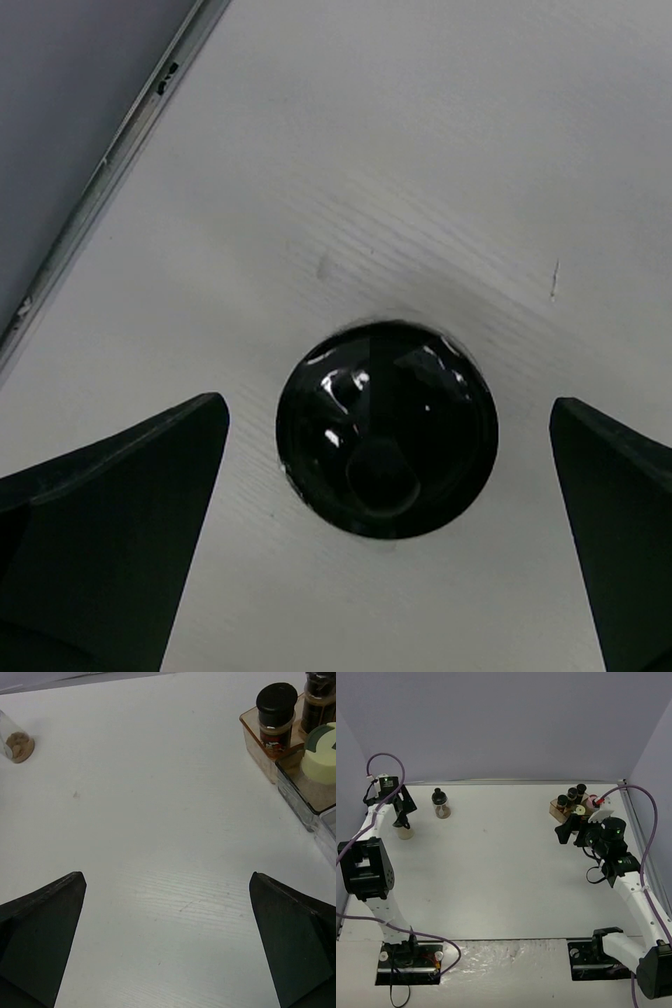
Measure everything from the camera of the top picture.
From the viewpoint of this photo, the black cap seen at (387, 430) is 14 cm away.
